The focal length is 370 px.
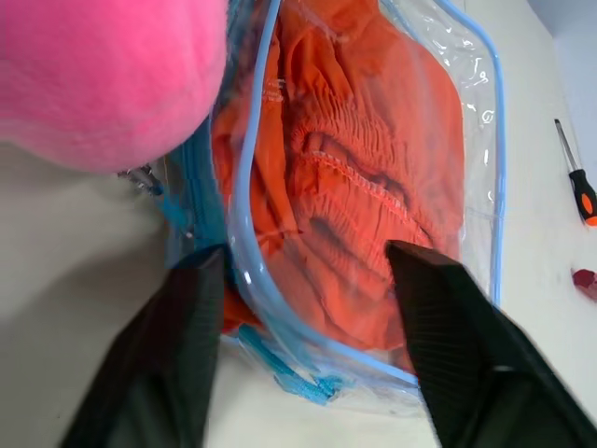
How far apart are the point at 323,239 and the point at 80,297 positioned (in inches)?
3.11

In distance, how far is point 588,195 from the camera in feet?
1.688

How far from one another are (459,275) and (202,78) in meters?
0.068

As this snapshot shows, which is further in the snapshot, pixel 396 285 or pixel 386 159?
pixel 386 159

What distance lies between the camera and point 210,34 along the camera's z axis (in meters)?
0.077

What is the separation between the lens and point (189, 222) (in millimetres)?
111

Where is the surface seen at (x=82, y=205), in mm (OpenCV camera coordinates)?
(-67, -6, 117)

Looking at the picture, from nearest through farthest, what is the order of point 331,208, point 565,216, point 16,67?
point 16,67
point 331,208
point 565,216

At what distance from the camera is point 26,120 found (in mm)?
66

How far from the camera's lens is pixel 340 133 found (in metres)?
0.139

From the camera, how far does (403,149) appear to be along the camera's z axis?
0.160 m

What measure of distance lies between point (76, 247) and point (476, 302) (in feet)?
0.364

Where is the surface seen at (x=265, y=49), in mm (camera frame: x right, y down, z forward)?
(-9, -53, 112)

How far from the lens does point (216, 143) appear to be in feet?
0.332

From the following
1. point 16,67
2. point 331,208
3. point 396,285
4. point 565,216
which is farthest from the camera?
point 565,216

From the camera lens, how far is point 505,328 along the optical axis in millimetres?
66

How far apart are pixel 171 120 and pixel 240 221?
30 mm

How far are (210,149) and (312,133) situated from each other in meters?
0.042

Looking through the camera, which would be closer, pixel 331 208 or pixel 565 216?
pixel 331 208

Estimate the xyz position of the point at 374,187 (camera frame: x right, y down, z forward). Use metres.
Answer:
(0.032, -0.014, 0.146)

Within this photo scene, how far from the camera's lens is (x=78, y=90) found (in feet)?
0.209

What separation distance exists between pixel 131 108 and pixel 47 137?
17 millimetres

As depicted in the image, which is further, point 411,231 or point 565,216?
point 565,216
